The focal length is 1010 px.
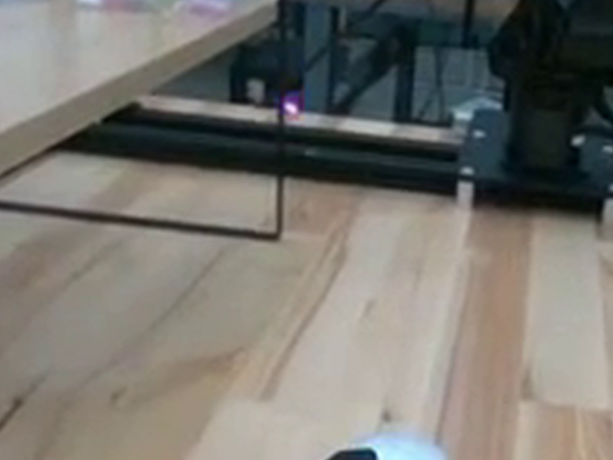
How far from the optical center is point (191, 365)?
1.614 ft

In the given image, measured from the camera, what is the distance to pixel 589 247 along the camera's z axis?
2.157ft

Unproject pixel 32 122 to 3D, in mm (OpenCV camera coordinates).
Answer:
(-81, -32, 336)

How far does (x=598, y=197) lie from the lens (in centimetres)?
71.2

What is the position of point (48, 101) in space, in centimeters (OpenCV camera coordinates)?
(-8.1, -4.1, 35.4)

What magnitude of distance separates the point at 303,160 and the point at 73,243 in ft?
0.669

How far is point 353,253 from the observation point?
63.1 cm

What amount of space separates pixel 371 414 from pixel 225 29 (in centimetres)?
19.5

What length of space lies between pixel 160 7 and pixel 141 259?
0.525 feet

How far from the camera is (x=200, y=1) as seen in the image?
1.754 ft

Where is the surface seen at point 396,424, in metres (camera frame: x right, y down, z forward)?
(0.040, 0.086, 0.443)

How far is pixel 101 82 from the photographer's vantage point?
1.255 ft

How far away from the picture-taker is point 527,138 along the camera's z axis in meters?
0.724

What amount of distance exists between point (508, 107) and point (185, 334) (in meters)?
0.327

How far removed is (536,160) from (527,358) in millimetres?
258

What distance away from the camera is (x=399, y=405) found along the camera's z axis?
458 mm

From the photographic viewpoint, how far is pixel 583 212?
28.57 inches
